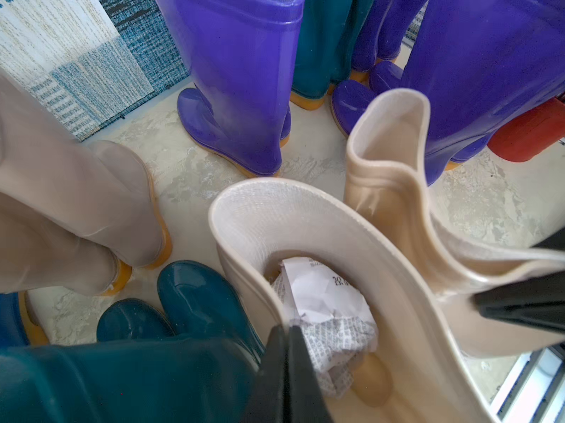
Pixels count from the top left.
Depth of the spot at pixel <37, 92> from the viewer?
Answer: 38.9 cm
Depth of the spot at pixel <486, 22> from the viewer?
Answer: 19.9 cm
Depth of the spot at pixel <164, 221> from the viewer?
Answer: 39.9 cm
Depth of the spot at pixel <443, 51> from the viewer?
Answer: 23.7 cm
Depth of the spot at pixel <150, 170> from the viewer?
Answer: 43.6 cm
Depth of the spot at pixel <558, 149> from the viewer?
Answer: 43.0 cm
